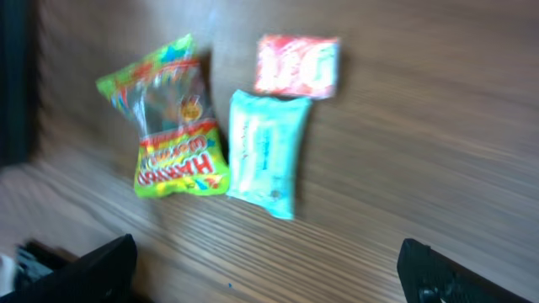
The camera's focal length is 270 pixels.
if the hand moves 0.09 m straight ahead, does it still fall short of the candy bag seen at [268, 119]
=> yep
